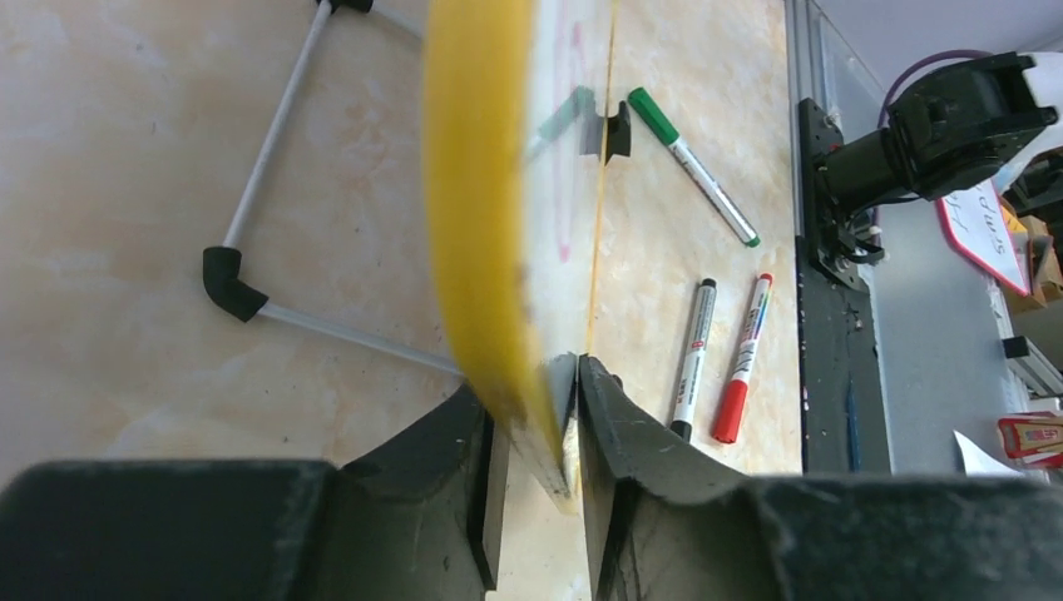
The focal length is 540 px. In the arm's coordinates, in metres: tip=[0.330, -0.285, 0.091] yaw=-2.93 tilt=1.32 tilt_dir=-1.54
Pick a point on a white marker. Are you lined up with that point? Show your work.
White marker: pixel (706, 291)
Spot straight below the gripper: (428, 413)
Error right in the picture ~ 0.175 m
Error up in the picture ~ 0.094 m
Picture right, in the arm's axes = (cos(yaw), sin(yaw)) = (cos(-2.93), sin(-2.93)) = (-0.978, -0.210)
Picture up, in the arm's axes = (-sin(yaw), cos(yaw)) = (0.210, -0.978)
Move = error right * picture right + error up * picture up = 0.175 * (-0.978, -0.210) + 0.094 * (0.210, -0.978) = (-0.151, -0.129) m
Target = tip + move = (0.330, -0.285) + (-0.151, -0.129) = (0.179, -0.414) m
Length of the move = sqrt((-0.151)**2 + (-0.129)**2) = 0.199 m
Lined up (within 0.02 m)? 0.199 >= 0.02, so no
